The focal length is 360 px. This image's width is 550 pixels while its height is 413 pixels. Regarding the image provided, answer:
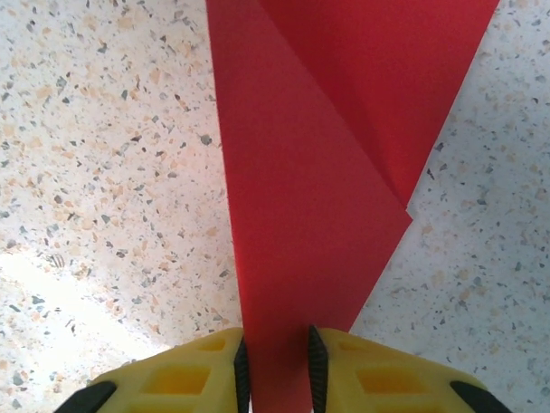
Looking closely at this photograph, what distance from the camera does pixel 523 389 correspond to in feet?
0.398

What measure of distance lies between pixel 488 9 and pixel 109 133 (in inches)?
5.48

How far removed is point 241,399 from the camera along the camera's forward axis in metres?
0.075

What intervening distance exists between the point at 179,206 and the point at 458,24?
0.379ft

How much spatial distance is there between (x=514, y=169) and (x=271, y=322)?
101 mm

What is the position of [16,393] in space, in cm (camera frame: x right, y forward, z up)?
(-8.2, 11.1, -6.0)

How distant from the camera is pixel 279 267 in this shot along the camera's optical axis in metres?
0.102

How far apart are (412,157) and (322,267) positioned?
0.051 meters

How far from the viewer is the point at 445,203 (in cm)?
12.3

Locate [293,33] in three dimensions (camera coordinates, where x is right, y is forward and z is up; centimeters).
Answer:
(0.6, 11.9, 5.8)

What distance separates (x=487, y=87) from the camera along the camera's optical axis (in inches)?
4.99

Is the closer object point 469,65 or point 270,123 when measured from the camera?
point 270,123

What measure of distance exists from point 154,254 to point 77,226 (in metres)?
0.027

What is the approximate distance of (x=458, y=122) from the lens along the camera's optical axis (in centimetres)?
12.5

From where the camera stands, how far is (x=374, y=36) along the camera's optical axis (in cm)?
12.2

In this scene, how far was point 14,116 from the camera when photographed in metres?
0.116

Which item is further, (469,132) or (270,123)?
(469,132)

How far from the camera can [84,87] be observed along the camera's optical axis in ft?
0.386

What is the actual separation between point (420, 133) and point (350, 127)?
2.5 cm

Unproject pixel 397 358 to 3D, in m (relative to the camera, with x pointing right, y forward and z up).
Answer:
(0.025, 0.070, -0.030)
